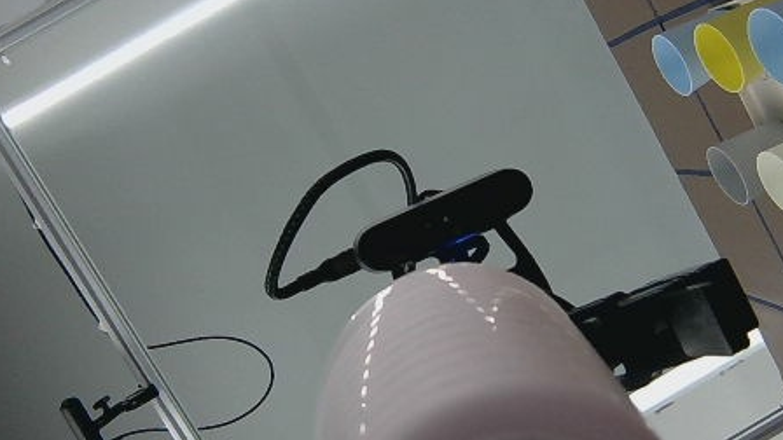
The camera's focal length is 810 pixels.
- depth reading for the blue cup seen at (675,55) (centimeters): 89.3
